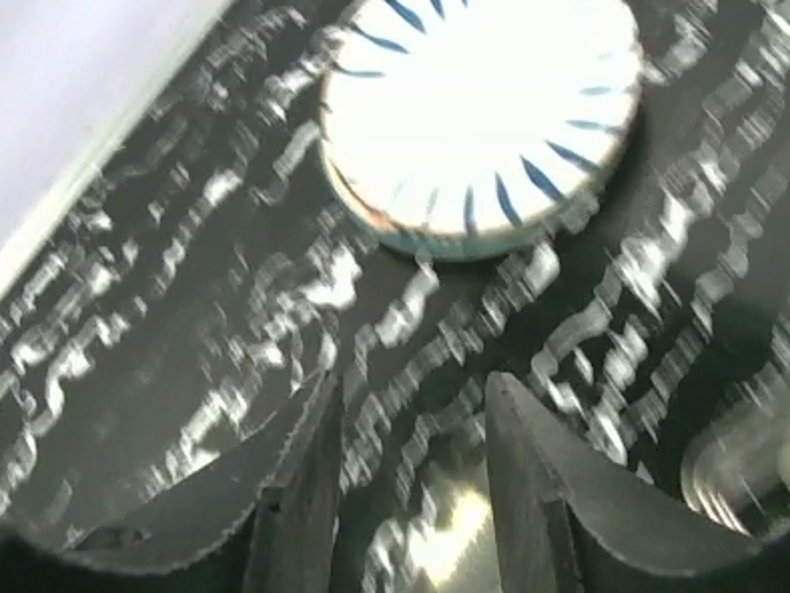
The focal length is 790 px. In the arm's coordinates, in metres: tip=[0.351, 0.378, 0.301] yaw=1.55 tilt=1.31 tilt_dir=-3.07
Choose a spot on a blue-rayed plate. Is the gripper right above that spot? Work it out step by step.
Blue-rayed plate: at (482, 87)
Going straight down, the gripper lands at: (600, 545)
Error right in the picture ≈ -0.042 m
Error up in the picture ≈ 0.271 m
Picture right, in the arm's axes = (cos(yaw), sin(yaw)) = (cos(1.55), sin(1.55)) = (0.021, 1.000)
Picture up, in the arm's axes = (-sin(yaw), cos(yaw)) = (-1.000, 0.021)
Move = error right * picture right + error up * picture up = -0.042 * (0.021, 1.000) + 0.271 * (-1.000, 0.021) = (-0.272, -0.036) m
Target = tip + move = (0.351, 0.378) + (-0.272, -0.036) = (0.079, 0.342) m
Length of the move = sqrt((-0.272)^2 + (-0.036)^2) = 0.274 m
Lined up (within 0.02 m)? 0.274 >= 0.02, so no
